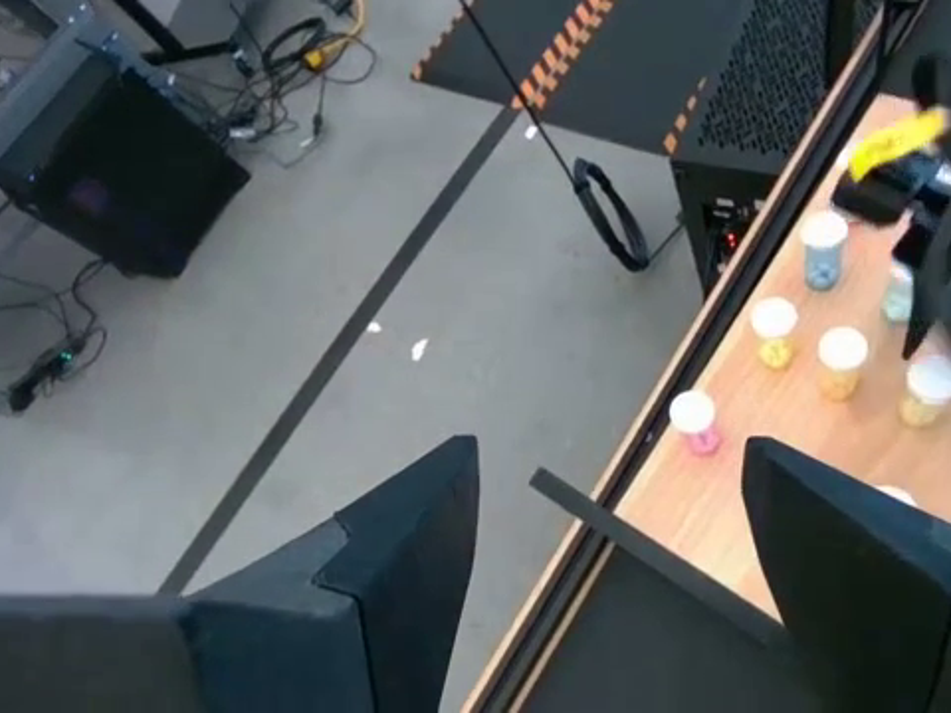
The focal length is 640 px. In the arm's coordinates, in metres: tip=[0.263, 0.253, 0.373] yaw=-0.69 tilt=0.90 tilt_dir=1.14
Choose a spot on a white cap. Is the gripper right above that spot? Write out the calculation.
White cap: at (845, 345)
Where the gripper would land: (745, 655)
Gap right in the picture ≈ 0.086 m
Gap up in the picture ≈ 0.158 m
Picture right, in the arm's axes = (cos(yaw), sin(yaw)) = (cos(-0.69), sin(-0.69)) = (0.771, -0.637)
Picture up, in the arm's axes = (-sin(yaw), cos(yaw)) = (0.637, 0.771)
Move = gap right × picture right + gap up × picture up = 0.086 × (0.771, -0.637) + 0.158 × (0.637, 0.771) = (0.167, 0.067) m
New position = tip + move = (0.263, 0.253) + (0.167, 0.067) = (0.430, 0.320) m
Length of the move = √(0.167² + 0.067²) = 0.180 m
Lined up (within 0.02 m)? 0.180 ≥ 0.02, so no
